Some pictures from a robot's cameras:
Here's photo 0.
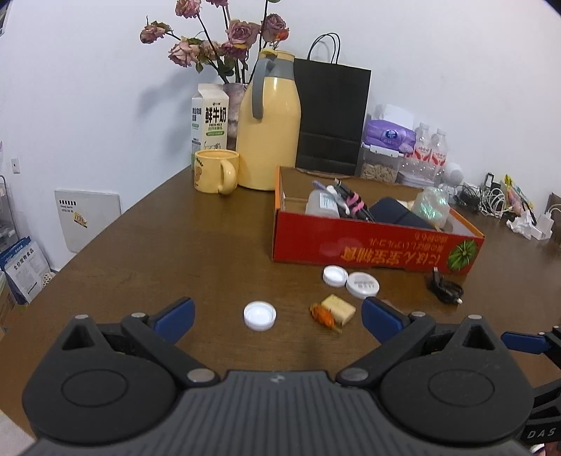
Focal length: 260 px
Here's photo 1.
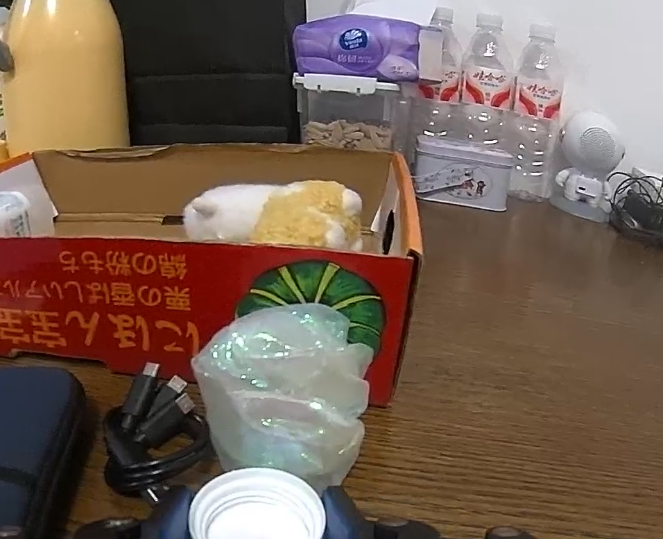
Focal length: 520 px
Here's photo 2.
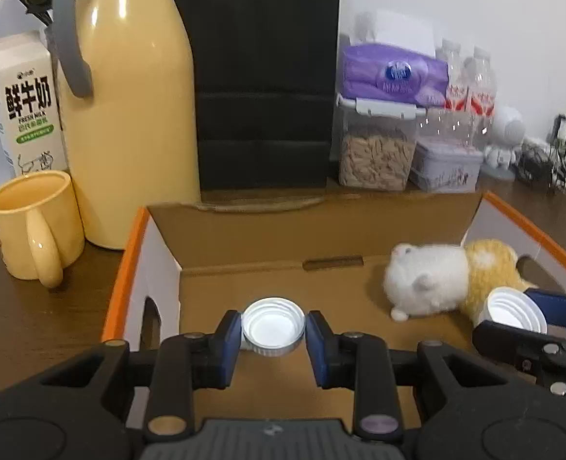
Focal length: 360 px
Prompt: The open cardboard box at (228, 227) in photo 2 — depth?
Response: Roughly 11.6 in from the viewpoint.

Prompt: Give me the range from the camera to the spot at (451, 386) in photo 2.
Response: Looks like 2.7 in.

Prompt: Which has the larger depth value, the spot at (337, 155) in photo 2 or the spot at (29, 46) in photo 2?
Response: The spot at (337, 155) in photo 2 sits farther back.

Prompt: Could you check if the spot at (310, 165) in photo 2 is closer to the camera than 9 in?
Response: Nope

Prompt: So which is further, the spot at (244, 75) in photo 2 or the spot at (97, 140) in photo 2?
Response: The spot at (244, 75) in photo 2, it's more distant.

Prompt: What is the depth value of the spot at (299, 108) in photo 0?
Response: 20.8 in, roughly.

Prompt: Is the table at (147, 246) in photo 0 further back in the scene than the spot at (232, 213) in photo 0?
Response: Nope

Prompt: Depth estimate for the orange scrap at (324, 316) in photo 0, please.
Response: The camera is 9.5 in from the orange scrap at (324, 316) in photo 0.

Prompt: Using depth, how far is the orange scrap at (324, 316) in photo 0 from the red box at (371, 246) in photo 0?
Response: They're about 4.8 in apart.

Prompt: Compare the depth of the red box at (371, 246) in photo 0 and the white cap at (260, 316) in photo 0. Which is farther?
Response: Probably the red box.

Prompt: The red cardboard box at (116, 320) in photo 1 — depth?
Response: Maybe 8.2 in.

